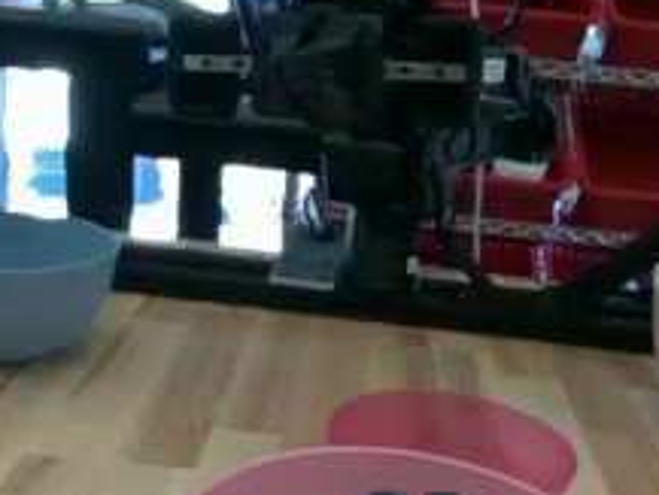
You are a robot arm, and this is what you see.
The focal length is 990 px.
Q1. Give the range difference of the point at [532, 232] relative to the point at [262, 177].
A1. The point at [532, 232] is farther by 1.065m.

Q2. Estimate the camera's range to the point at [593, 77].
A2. Close to 2.136m.

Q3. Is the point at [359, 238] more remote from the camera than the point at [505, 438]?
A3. Yes

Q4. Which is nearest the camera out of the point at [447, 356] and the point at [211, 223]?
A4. The point at [447, 356], I think.

